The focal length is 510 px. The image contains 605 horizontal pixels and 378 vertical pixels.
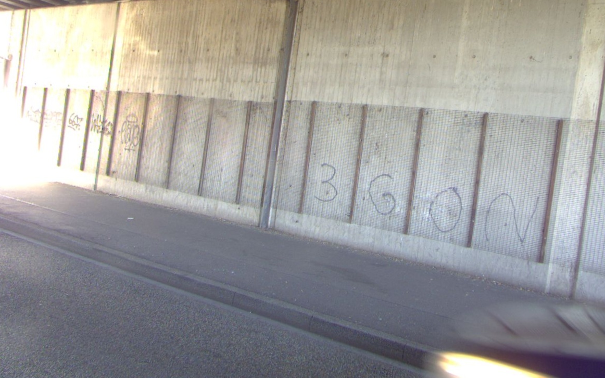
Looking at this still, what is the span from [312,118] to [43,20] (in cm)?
972

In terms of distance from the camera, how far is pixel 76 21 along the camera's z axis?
13891 millimetres

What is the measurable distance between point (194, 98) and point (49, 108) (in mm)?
5570

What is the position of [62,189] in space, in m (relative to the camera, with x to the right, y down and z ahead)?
(-5.83, 0.00, 12.90)

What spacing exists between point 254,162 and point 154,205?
115 inches

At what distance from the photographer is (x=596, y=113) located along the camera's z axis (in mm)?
6888

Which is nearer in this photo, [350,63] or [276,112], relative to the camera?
[350,63]

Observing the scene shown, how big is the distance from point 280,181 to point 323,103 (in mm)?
1681

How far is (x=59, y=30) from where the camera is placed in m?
14.3

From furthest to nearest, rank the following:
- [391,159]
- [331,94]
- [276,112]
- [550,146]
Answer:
[276,112] → [331,94] → [391,159] → [550,146]

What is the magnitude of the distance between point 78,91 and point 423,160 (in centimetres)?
971

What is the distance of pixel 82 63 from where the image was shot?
13.7m

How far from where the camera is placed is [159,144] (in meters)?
11.9

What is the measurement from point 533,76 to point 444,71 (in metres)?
1.37

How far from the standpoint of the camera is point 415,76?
839 cm

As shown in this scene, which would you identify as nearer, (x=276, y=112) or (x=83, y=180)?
(x=276, y=112)

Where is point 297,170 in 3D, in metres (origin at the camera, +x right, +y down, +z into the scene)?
(-0.09, -0.34, 9.64)

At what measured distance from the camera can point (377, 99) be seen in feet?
28.7

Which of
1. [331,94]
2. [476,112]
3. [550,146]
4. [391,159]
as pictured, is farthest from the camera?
[331,94]

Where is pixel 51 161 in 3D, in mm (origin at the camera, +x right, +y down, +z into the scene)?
(-6737, -711, 14249)

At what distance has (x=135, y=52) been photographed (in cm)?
1246

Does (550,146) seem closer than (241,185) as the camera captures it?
Yes

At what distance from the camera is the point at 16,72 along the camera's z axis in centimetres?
1547
